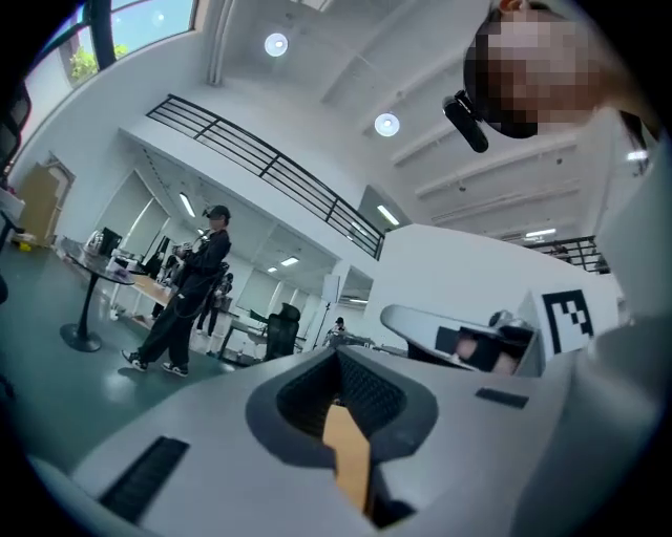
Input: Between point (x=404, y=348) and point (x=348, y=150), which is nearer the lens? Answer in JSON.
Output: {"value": "point (x=404, y=348)"}
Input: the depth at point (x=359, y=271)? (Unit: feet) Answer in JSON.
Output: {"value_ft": 10.8}
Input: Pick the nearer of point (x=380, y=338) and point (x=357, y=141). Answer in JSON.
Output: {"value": "point (x=380, y=338)"}
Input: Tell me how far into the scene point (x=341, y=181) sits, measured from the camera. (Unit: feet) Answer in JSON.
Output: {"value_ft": 11.2}
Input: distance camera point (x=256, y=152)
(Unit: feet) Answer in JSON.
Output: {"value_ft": 7.7}
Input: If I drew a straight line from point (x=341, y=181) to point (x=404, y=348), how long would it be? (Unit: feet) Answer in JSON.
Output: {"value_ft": 11.8}
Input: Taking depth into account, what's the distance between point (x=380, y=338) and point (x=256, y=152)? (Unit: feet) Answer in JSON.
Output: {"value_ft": 13.1}
